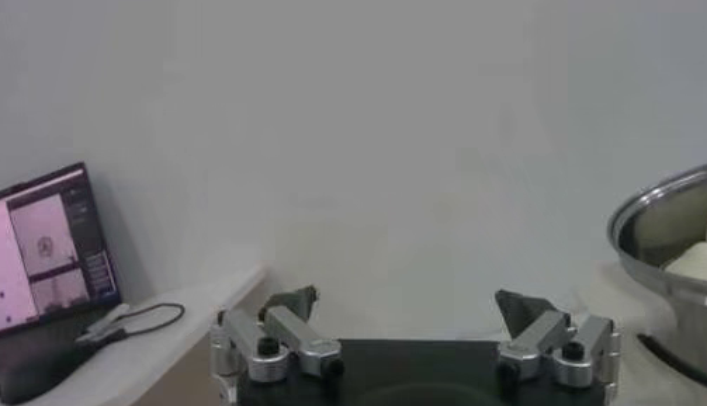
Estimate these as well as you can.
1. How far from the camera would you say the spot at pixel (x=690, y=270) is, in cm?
30.5 cm
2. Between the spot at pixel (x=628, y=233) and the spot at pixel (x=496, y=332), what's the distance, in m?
0.369 m
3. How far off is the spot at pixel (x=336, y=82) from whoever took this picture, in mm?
688 mm
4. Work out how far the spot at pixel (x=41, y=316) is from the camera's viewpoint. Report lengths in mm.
827 mm
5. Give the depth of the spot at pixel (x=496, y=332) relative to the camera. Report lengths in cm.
70.3 cm
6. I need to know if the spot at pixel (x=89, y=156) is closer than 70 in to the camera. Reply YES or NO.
YES
